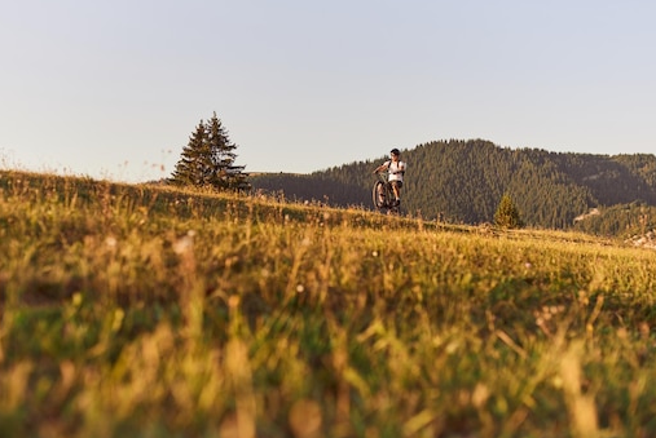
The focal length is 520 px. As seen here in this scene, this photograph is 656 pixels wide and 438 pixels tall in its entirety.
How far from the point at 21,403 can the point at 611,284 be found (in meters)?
8.47

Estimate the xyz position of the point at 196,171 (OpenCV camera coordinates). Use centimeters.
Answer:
(-1371, -495, 5296)

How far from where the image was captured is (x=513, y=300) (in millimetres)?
6681

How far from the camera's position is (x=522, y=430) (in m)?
2.97

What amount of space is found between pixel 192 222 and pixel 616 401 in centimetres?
576

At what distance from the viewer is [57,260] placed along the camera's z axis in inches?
189

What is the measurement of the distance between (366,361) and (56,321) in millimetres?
2219

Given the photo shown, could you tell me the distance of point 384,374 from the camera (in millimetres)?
3473

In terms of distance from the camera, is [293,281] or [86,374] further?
[293,281]

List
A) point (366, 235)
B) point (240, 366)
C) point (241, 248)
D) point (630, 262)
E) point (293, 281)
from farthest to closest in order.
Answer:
point (630, 262) > point (366, 235) > point (241, 248) > point (293, 281) > point (240, 366)

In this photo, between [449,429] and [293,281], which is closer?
[449,429]

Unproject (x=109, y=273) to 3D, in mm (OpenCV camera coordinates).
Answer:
(-1915, 476, 4436)

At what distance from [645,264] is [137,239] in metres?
10.6

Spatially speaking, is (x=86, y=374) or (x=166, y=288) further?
(x=166, y=288)

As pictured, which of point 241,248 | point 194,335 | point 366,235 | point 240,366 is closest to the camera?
point 240,366

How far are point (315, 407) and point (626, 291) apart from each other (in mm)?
7601

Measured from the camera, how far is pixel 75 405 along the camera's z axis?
2.39 meters

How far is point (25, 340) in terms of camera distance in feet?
10.3

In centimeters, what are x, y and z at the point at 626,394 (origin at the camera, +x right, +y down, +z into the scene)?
(211, 125, 381)

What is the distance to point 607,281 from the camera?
335 inches

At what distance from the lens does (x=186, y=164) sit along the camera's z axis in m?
54.0

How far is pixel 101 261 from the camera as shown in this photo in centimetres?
477

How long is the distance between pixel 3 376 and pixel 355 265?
13.8 ft
